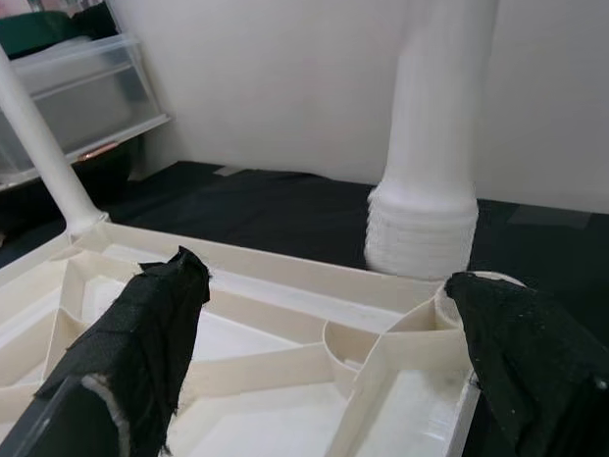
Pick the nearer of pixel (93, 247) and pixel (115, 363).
pixel (115, 363)
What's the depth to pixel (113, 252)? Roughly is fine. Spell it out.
forty-six centimetres
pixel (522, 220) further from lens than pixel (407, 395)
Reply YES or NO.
YES
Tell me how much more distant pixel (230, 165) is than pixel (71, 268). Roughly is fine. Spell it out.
twenty-five centimetres
